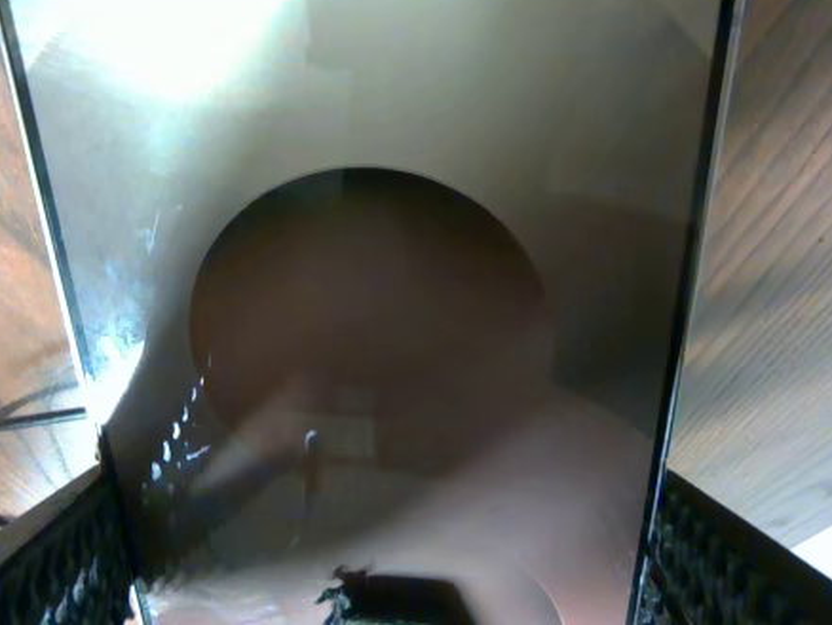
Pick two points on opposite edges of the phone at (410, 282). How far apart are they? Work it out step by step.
True size ≈ 8.5 cm
Opposite edges: (59, 282), (692, 282)
Apparent size = 692 - 59 = 633 px
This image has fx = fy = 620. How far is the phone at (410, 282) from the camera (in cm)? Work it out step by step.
Distance = focal length × true size / apparent size = 620 × 8.5 / 633 = 8.3 cm
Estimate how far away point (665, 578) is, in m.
0.09
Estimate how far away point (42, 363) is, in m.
0.24
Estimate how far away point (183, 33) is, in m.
0.07
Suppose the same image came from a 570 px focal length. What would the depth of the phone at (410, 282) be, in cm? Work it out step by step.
Distance = focal length × true size / apparent size = 570 × 8.5 / 633 = 7.7 cm
